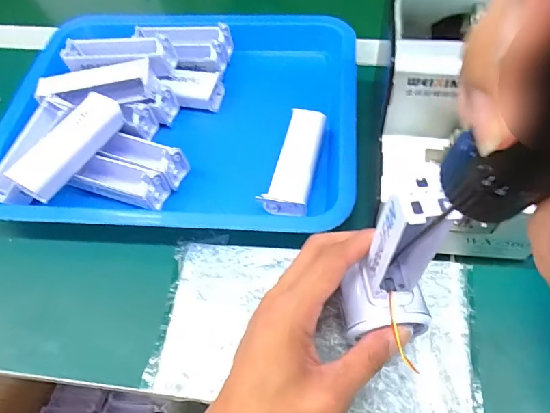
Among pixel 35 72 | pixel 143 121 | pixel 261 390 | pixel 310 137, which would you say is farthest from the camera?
pixel 35 72

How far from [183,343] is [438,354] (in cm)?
18.8

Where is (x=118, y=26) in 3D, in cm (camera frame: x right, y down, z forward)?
(-17.3, -20.0, 47.9)

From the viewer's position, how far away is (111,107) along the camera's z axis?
0.380 meters

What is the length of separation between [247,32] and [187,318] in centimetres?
33.0

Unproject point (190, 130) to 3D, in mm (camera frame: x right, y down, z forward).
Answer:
(-87, -78, 445)

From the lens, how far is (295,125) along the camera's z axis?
1.261 ft

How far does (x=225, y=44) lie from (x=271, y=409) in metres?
0.371

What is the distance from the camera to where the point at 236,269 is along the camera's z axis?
1.132ft

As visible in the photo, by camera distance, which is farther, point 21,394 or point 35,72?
point 21,394

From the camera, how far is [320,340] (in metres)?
0.312

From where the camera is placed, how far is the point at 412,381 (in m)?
0.289

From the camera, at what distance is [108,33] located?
0.478 m

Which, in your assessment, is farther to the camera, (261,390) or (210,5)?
(210,5)

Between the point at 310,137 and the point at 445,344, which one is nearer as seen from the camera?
the point at 445,344

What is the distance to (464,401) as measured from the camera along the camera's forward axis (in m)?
0.281

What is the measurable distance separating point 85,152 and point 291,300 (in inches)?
9.27

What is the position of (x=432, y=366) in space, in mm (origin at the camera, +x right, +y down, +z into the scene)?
(112, 113, 294)

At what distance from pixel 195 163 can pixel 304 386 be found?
270mm

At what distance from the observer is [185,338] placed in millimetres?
324

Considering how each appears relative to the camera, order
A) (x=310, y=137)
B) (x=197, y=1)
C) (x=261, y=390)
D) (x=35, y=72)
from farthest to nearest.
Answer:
(x=197, y=1) > (x=35, y=72) > (x=310, y=137) > (x=261, y=390)

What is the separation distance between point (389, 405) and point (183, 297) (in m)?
0.170

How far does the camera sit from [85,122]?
0.371 m
